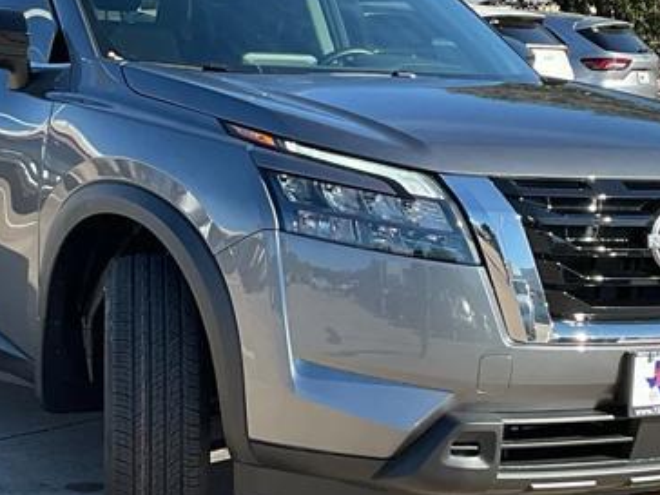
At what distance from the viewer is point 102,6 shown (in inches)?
197

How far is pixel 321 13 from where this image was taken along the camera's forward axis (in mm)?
5328

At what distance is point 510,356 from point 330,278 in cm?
48

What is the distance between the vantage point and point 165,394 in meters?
4.22

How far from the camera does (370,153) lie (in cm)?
400

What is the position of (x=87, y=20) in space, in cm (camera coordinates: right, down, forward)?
(-76, -71, 493)

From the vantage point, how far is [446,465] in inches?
154

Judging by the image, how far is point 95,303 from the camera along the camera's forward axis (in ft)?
15.5

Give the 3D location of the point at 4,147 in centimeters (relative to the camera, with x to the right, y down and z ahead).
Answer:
(-102, -31, 495)

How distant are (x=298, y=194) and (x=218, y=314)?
0.37 m

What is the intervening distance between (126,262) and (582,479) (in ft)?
4.46

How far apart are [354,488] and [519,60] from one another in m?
2.10

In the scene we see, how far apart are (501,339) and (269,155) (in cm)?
76

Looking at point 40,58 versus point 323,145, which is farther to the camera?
point 40,58

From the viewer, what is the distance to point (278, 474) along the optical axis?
4.09 m

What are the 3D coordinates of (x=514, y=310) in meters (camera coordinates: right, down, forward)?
(0.45, 0.16, 3.94)

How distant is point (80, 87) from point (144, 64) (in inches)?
8.0

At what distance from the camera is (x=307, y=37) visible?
17.0 ft

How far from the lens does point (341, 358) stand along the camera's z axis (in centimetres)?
395
